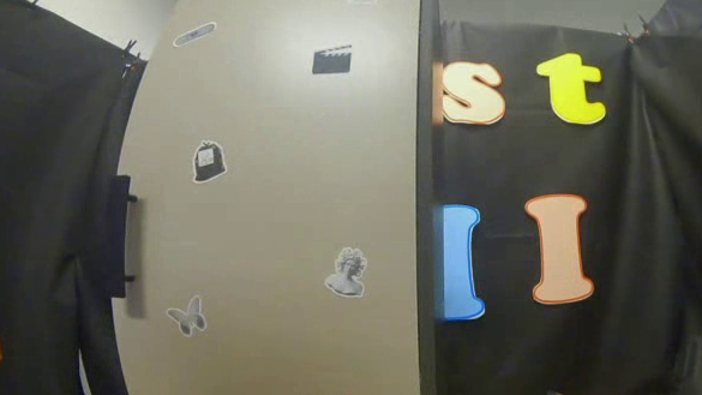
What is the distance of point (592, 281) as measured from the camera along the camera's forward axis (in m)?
0.84

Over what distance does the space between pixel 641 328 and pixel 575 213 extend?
1.354ft

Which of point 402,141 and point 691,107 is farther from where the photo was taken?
point 691,107

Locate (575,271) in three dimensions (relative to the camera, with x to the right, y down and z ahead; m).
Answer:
(0.578, 0.214, 0.851)

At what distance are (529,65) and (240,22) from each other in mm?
901

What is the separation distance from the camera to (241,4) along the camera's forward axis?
1.598 ft

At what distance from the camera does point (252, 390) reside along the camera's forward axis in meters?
0.36

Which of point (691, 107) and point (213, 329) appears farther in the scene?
point (691, 107)

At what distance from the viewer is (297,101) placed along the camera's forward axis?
16.72 inches

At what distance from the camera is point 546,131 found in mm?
955

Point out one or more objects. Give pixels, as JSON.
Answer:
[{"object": "door", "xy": [280, 256]}, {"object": "handle", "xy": [120, 235]}]

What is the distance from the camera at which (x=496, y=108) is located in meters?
0.99

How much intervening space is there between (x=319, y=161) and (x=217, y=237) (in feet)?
0.47

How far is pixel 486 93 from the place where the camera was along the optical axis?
3.300 feet

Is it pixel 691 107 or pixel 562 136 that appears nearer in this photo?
pixel 691 107

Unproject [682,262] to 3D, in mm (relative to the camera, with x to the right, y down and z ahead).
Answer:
(859, 173, 714)

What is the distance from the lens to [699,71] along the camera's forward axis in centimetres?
58.4

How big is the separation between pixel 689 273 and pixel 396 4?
3.238ft
